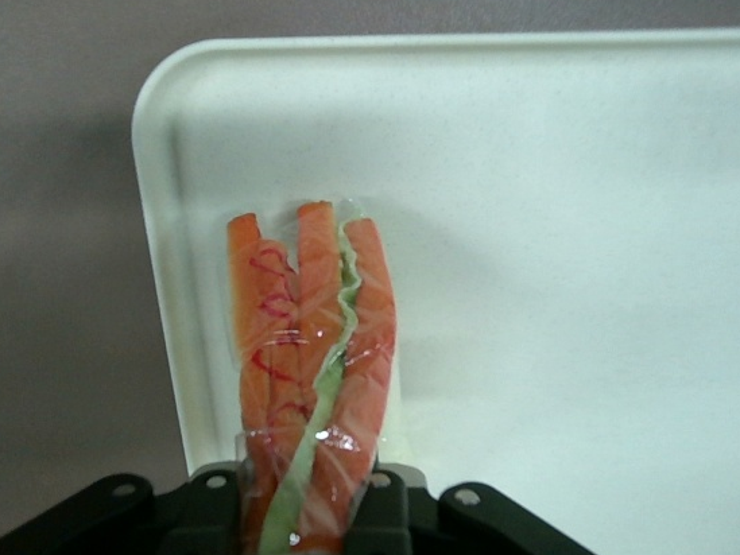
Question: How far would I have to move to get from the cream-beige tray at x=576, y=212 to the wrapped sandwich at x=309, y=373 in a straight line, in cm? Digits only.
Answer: 12.8

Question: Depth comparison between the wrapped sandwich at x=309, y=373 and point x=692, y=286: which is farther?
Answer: point x=692, y=286

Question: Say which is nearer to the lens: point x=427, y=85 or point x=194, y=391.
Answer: point x=427, y=85

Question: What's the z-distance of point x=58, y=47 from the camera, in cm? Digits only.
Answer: 18.3

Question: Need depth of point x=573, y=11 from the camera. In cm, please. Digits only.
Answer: 17.8

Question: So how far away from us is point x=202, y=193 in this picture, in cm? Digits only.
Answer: 19.6

